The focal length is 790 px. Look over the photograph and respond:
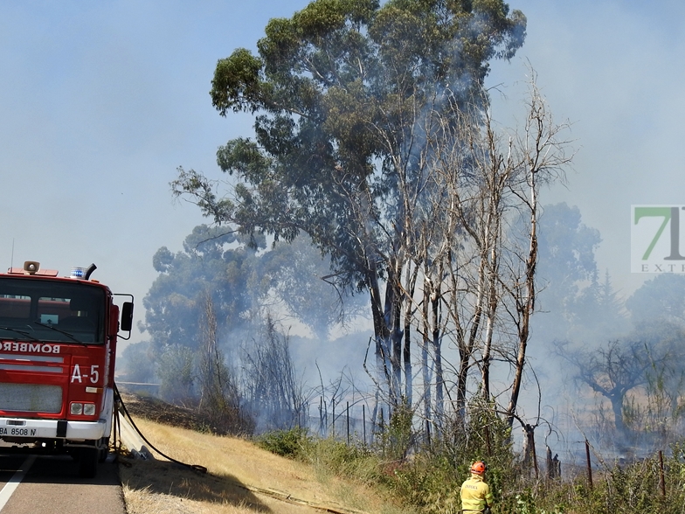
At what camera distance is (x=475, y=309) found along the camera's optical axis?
675 inches

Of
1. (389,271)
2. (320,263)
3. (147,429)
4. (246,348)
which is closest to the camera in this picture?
(147,429)

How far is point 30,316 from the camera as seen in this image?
33.1 feet

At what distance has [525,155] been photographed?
16.1 meters

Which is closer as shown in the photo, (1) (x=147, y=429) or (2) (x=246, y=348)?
(1) (x=147, y=429)

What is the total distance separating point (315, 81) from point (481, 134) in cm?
928

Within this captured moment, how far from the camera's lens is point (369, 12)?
24.9 metres

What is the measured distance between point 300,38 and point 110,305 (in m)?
16.2

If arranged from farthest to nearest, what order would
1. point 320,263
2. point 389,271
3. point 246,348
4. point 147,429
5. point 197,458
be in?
point 320,263 > point 246,348 > point 389,271 > point 147,429 > point 197,458

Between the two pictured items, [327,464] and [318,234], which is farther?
[318,234]

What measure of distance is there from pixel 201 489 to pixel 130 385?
4993 cm

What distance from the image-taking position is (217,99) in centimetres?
2513

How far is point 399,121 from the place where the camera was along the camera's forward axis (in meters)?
22.6

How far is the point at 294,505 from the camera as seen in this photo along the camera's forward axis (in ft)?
42.4

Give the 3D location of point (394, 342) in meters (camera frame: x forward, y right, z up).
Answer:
(22.93, 1.51, -2.46)

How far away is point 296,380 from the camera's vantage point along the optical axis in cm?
2730

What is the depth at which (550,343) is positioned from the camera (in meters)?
35.8

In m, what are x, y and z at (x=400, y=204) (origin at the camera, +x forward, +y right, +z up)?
(23.43, 1.72, 1.56)

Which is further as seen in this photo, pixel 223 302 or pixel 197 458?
pixel 223 302

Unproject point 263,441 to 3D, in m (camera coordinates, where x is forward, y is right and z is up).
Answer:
(23.30, -2.31, -5.39)

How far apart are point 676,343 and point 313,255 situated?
68.0 feet

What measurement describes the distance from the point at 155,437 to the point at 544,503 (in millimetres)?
8380

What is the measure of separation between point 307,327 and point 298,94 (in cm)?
2406
